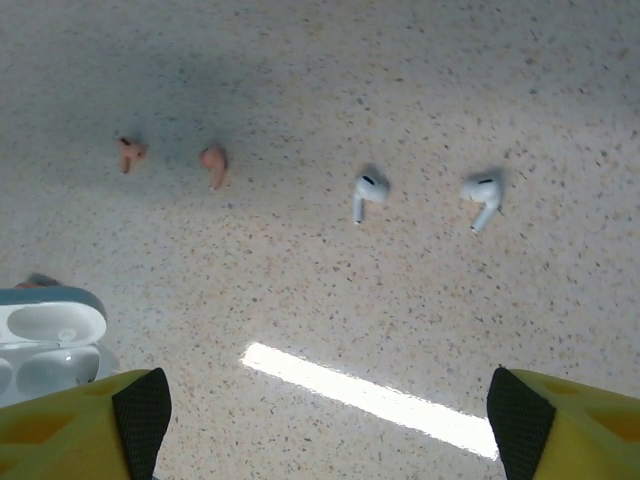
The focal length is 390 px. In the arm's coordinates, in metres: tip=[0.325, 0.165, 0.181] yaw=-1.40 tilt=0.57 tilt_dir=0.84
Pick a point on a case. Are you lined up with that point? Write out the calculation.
Case: at (45, 340)
Where the gripper would land: (423, 291)
Error right in the image ≈ -0.104 m
Error up in the image ≈ 0.001 m
Image right, in the arm's axes = (cos(yaw), sin(yaw)) = (cos(-1.40), sin(-1.40)) = (0.170, -0.985)
Image up, in the arm's axes = (-sin(yaw), cos(yaw)) = (0.985, 0.170)
Move = error right × image right + error up × image up = -0.104 × (0.170, -0.985) + 0.001 × (0.985, 0.170) = (-0.017, 0.103) m
New position = tip + move = (0.325, 0.165) + (-0.017, 0.103) = (0.308, 0.268) m
Distance to move = √((-0.017)² + 0.103²) = 0.104 m
Lined up (within 0.02 m)? 0.104 ≥ 0.02, so no
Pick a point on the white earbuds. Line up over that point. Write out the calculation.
White earbuds: at (367, 192)
Where the gripper would land: (423, 291)
Error right in the image ≈ -0.033 m
Error up in the image ≈ 0.063 m
Image right, in the arm's axes = (cos(yaw), sin(yaw)) = (cos(-1.40), sin(-1.40)) = (0.170, -0.985)
Image up, in the arm's axes = (-sin(yaw), cos(yaw)) = (0.985, 0.170)
Move = error right × image right + error up × image up = -0.033 × (0.170, -0.985) + 0.063 × (0.985, 0.170) = (0.056, 0.043) m
New position = tip + move = (0.325, 0.165) + (0.056, 0.043) = (0.381, 0.208) m
Distance to move = √(0.056² + 0.043²) = 0.071 m
Lined up before the move (within 0.02 m)? 0.071 ≥ 0.02, so no
